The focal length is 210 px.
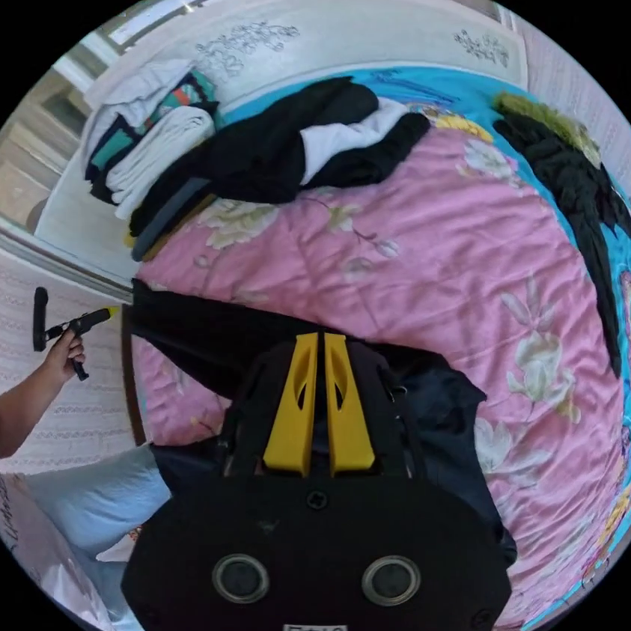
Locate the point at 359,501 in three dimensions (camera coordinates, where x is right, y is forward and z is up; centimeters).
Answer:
(1.1, 3.9, -4.6)

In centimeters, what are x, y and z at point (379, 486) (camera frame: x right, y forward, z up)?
(1.7, 4.2, -4.4)

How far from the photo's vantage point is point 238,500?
3.9 centimetres

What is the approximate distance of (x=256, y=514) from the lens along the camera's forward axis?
3.6 centimetres

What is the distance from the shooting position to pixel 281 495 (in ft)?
0.134

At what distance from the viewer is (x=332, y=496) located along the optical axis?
0.041m

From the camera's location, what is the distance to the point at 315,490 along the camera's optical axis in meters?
0.042

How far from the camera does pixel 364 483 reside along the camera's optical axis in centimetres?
4.3

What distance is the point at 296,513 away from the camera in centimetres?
3.6

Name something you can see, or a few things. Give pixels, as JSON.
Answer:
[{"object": "pale headboard", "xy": [348, 36]}, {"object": "dark fuzzy garment", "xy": [579, 185]}, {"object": "black long sleeve", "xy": [206, 334]}, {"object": "quilt", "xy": [422, 253]}]

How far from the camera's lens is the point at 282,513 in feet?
0.120
